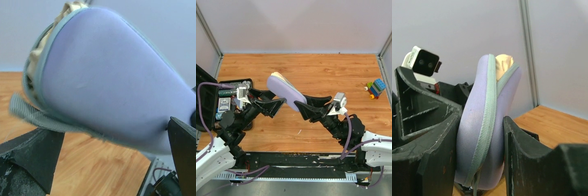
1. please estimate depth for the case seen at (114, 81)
11.0 cm
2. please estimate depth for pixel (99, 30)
9.6 cm
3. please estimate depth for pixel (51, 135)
12.2 cm
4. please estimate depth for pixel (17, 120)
58.7 cm
